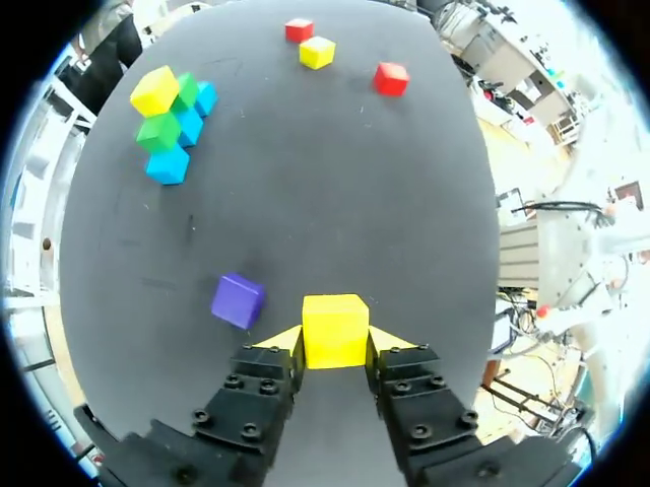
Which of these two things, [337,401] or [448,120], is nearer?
[337,401]

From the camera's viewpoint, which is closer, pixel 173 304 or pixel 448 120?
pixel 173 304

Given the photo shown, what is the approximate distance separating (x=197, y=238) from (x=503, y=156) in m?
1.88

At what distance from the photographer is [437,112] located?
0.682 feet

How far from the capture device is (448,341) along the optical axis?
7.16 inches

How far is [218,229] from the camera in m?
0.17

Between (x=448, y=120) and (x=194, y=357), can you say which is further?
(x=448, y=120)

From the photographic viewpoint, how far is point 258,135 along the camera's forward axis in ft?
0.58

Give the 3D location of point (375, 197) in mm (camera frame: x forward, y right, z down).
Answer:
(184, 36, -45)

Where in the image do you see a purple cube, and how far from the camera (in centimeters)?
(239, 300), 13.4 centimeters

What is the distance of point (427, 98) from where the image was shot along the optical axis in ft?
0.68

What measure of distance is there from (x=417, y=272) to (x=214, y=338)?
0.19 meters

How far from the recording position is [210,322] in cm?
15.7

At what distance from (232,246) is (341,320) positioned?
4.70 inches

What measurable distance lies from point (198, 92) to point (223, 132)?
57mm

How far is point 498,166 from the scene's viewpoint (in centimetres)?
113.0

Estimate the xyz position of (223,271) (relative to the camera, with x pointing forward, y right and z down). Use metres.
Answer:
(0.163, -0.093, 0.020)

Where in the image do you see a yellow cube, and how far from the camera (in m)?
(335,325), 0.094 m

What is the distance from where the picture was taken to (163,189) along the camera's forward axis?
160 mm
